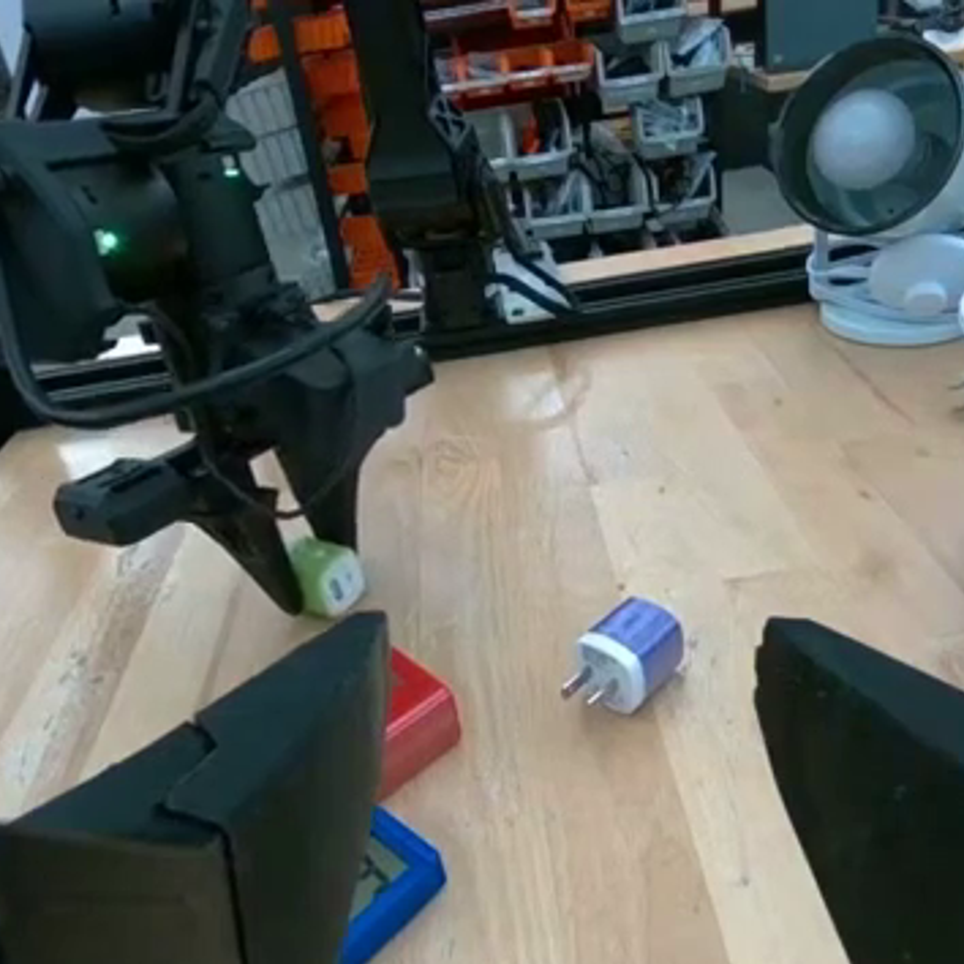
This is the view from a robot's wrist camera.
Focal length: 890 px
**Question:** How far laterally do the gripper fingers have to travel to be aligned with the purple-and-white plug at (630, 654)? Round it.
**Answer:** 0.04 metres right.

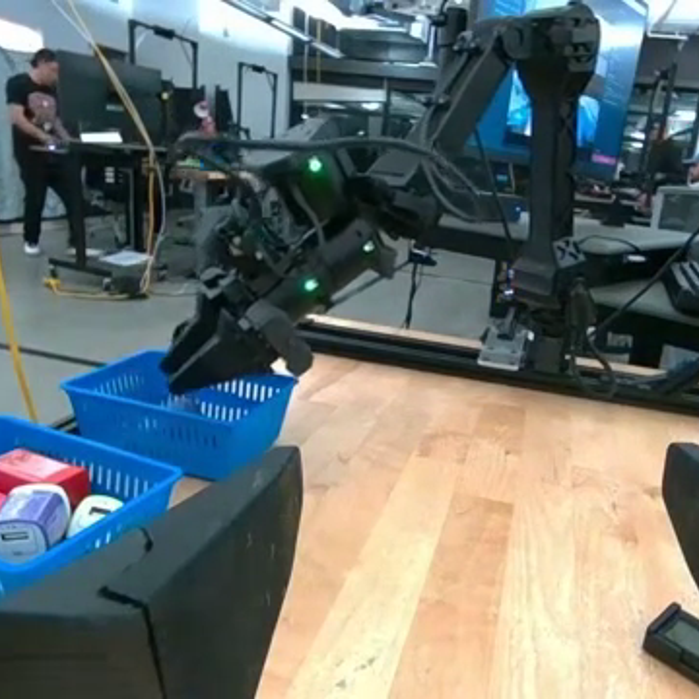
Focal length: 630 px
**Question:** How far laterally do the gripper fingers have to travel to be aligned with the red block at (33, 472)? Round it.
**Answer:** 0.24 metres left.

